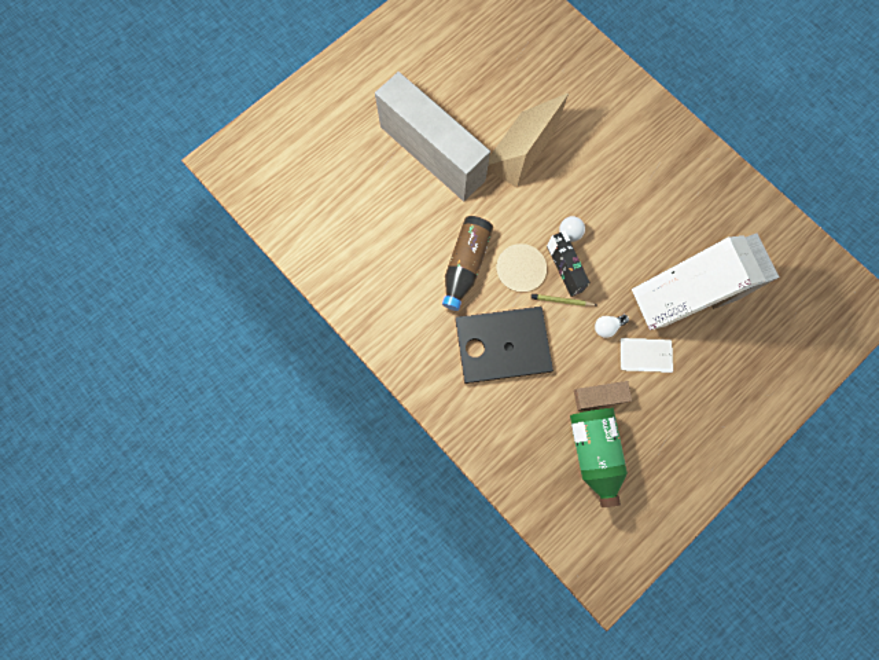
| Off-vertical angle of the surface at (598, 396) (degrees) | 90 |
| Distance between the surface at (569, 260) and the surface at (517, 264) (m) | 0.095 |
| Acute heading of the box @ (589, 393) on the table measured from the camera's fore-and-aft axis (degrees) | 81 |
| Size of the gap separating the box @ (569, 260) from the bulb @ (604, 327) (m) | 0.054 |
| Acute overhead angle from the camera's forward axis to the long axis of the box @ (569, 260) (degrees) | 23 |
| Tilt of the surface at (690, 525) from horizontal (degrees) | 0 |
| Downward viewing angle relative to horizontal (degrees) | 77 |
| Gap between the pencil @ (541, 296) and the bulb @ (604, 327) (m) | 0.025 |
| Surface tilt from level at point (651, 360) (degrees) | 0 |
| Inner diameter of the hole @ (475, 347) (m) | 0.032 |
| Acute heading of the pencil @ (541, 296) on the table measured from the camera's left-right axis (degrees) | 8 |
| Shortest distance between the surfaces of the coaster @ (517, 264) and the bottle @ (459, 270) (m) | 0.028 |
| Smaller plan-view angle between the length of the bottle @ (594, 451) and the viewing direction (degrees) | 9 |
